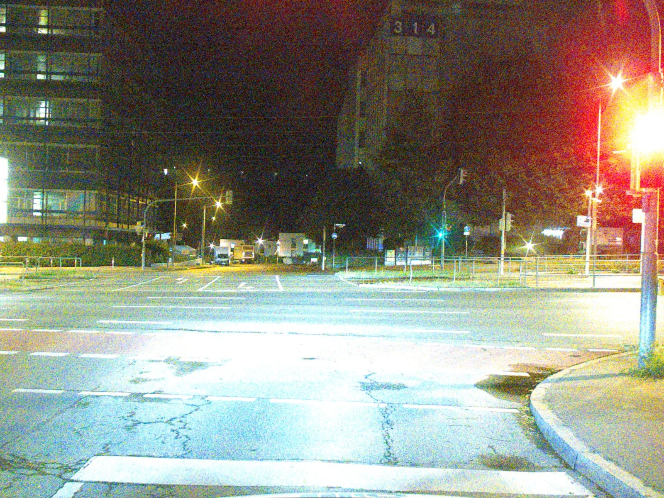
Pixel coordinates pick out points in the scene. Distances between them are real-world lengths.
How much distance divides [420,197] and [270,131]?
2582cm

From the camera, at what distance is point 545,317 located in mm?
16130

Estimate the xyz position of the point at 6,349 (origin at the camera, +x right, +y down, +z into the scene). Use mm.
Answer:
(-4745, 1393, 9682)

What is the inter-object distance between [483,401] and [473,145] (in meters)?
49.4

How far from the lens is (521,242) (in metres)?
61.1

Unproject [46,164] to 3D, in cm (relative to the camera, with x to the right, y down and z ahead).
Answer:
(-2479, -695, 5761)

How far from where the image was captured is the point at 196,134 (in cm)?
3122

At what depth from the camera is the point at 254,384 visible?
772 centimetres

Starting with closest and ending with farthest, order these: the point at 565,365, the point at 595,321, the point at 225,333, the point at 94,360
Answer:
1. the point at 94,360
2. the point at 565,365
3. the point at 225,333
4. the point at 595,321

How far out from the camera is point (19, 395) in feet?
22.0

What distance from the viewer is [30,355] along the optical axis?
9.15m

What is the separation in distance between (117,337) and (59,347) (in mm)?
1351

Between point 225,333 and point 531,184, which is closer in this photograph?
point 225,333

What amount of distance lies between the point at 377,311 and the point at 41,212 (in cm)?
4894

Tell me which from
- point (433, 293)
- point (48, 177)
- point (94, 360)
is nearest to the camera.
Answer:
point (94, 360)

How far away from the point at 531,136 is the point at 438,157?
7.77 m

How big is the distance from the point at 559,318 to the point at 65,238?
5279 centimetres

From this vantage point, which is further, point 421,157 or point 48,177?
point 48,177

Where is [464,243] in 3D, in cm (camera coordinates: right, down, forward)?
(1160, -42, 5908)

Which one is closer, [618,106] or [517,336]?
[517,336]

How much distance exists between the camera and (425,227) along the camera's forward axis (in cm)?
5183

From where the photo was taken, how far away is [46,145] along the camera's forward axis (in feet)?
190

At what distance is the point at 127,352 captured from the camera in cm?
969
